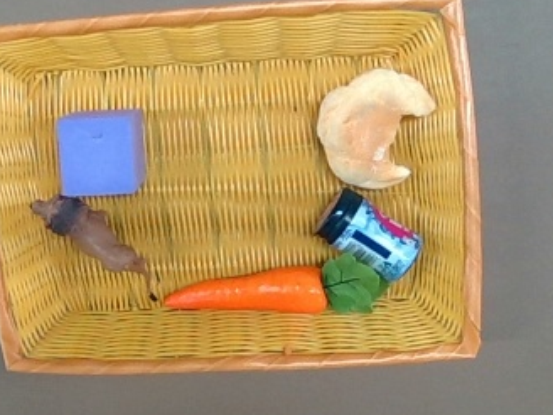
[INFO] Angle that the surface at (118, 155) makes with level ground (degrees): 3 degrees
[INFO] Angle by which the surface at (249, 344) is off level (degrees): 59 degrees
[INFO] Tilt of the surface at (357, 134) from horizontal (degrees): 9 degrees
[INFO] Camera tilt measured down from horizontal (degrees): 83 degrees
